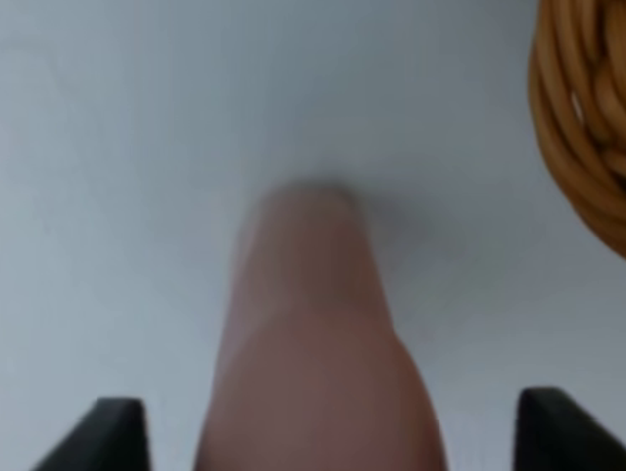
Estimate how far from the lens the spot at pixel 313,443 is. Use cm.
9.8
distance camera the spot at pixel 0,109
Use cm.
18.3
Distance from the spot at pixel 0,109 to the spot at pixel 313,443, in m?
0.119
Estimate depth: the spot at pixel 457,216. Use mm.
201
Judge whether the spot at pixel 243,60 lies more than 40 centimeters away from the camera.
Nope
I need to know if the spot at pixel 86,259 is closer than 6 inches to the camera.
Nope
